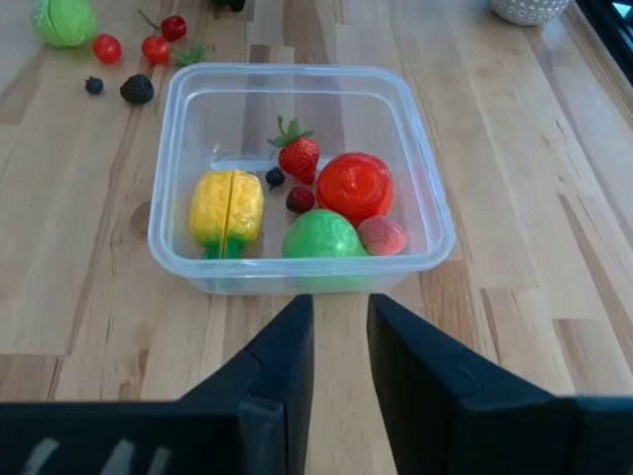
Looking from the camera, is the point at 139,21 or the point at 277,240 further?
the point at 139,21

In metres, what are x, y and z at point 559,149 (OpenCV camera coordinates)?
(0.228, -0.082, 0.410)

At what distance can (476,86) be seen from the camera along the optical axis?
0.45 m

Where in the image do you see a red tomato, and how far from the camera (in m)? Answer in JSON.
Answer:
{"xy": [354, 185], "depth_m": 0.290}

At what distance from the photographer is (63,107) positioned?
1.195 ft

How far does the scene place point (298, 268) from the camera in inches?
9.04

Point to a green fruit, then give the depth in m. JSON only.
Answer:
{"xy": [322, 238], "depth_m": 0.257}

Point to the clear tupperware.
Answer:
(301,178)

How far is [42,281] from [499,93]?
0.45 meters

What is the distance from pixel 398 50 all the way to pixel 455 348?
46.2 cm

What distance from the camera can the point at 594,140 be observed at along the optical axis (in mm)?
424

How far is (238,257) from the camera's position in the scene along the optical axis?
283 mm

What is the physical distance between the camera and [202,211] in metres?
0.27

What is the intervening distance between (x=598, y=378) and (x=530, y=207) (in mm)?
141

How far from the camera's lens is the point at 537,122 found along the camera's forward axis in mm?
430

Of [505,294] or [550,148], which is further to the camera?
[550,148]

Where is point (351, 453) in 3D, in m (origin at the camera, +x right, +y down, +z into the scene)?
(0.020, 0.122, 0.242)

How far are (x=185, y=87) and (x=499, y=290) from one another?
26.8cm

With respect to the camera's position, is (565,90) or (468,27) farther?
(468,27)

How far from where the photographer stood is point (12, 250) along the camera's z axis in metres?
0.28
